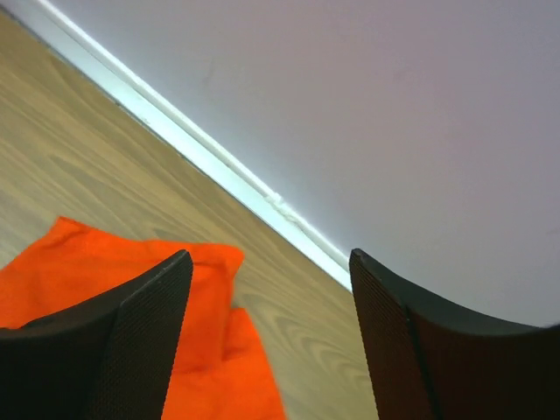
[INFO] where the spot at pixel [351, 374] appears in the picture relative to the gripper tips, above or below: below
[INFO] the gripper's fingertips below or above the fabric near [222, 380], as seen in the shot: above
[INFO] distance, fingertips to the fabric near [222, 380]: 16.0 centimetres
